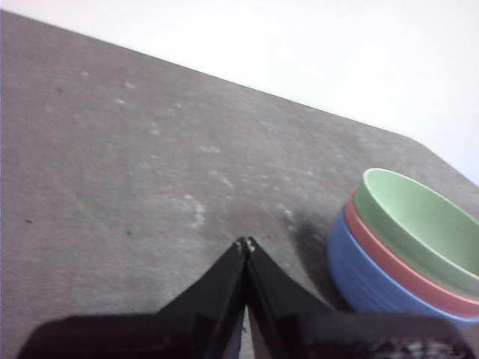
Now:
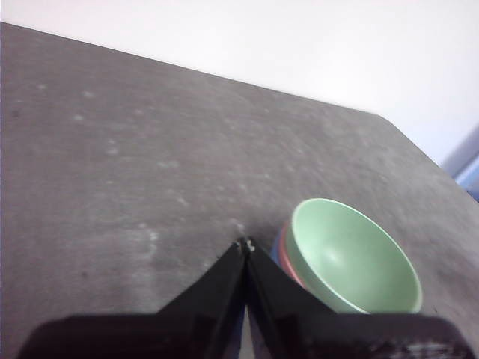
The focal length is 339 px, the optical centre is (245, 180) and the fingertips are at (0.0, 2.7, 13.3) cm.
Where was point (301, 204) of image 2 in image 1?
[367, 170]
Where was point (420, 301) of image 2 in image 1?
out of view
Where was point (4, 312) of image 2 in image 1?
[41, 256]
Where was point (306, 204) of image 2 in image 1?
[372, 171]
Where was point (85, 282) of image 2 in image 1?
[130, 239]
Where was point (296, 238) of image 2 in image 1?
[370, 195]
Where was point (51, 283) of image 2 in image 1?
[93, 236]
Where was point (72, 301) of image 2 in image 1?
[115, 256]
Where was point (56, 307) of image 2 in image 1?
[97, 259]
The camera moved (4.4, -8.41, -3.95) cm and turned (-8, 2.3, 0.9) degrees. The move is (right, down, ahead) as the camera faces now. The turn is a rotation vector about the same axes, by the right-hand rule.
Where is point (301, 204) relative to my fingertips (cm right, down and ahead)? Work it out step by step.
In image 1: (367, 170)
Lens distortion: small
Without the rotation = (367, 170) rotated by (8, -2.3, -0.9) degrees = (353, 121)
Parallax in y = 121 − 204 = -83 px
Pixels from centre = 121 − 180 = -59 px
Depth = (focal length × move down − pixels from centre × move ahead) ÷ parallax = (339 × (-8.41) − (-59) × (-3.95)) ÷ (-83) = (-2850.99 − 233.05) ÷ (-83) = -3084.04 ÷ (-83) = 37.2 cm
Right of the camera = (x − centre x) × depth ÷ focal length = (301 − 245) × 37.2 ÷ 339 = 6.1 cm
Down from the camera = (y − centre y) × depth ÷ focal length = (204 − 180) × 37.2 ÷ 339 = 2.6 cm
Offset = (right, down, depth) − fingertips = (6.1, 2.6, 37.2) − (0.0, 2.7, 13.3) = (6.1, -0.1, 23.9) cm
Between the fingers? no
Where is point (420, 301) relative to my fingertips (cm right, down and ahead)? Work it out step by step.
In image 1: out of view, so can't triangulate
Depth by eye ≈ 32.5 cm
Right of the camera ≈ 16.6 cm
Down from the camera ≈ 11.6 cm
Offset = (right, down, depth) − fingertips = (16.6, 11.6, 32.5) − (0.0, 2.7, 13.3) = (16.6, 8.9, 19.2) cm
Between the fingers? no
